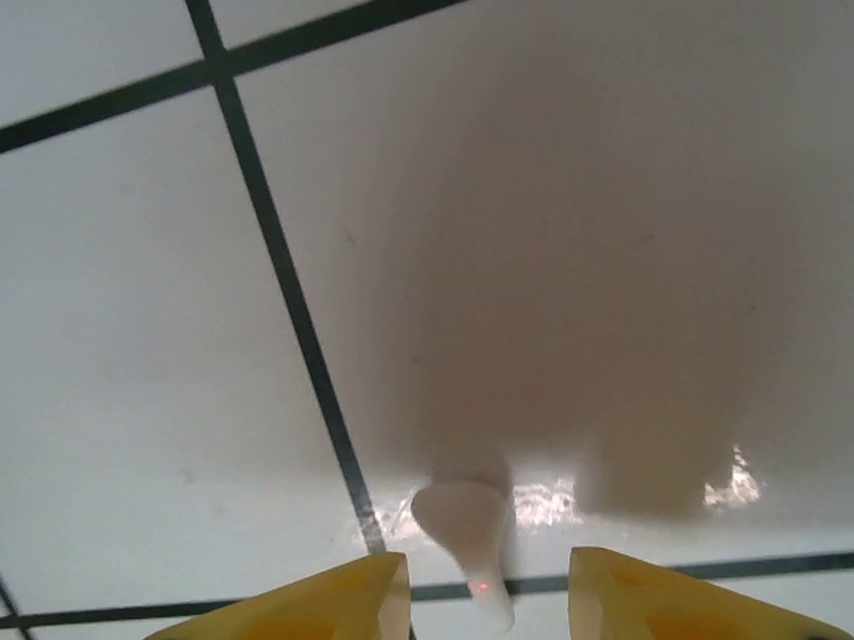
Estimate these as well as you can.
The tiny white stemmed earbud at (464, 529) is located 1.5 centimeters from the end effector's fingertips.
